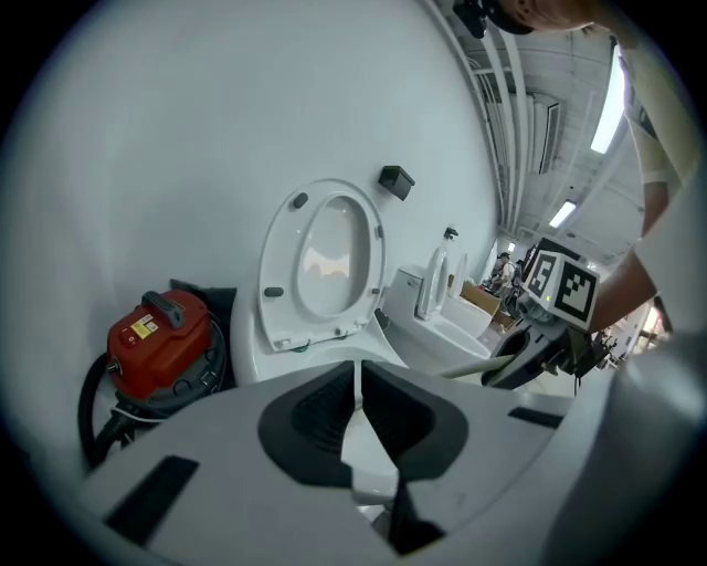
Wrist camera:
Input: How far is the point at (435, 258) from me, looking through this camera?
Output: 88 centimeters.
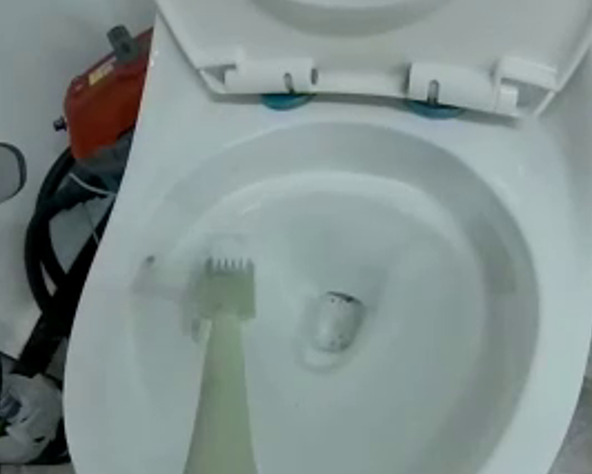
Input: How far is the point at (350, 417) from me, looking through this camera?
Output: 30 centimeters.
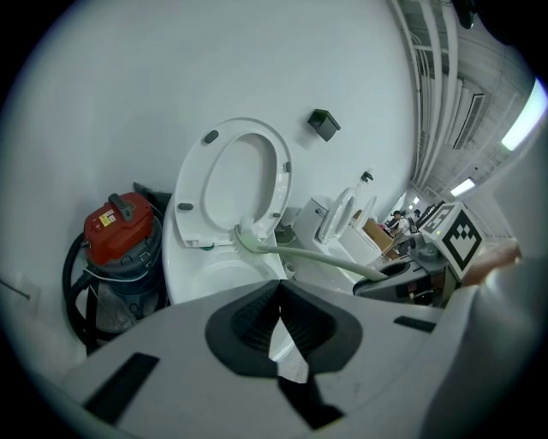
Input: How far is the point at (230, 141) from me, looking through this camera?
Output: 29 centimeters.
